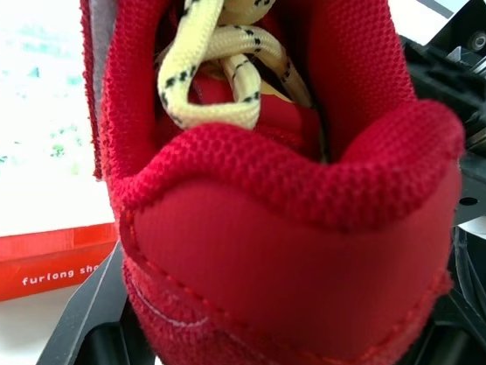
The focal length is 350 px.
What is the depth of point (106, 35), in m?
0.06
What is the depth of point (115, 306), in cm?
6.5
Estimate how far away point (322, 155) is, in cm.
7.1
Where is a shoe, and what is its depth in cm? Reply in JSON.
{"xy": [286, 271], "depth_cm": 5.0}
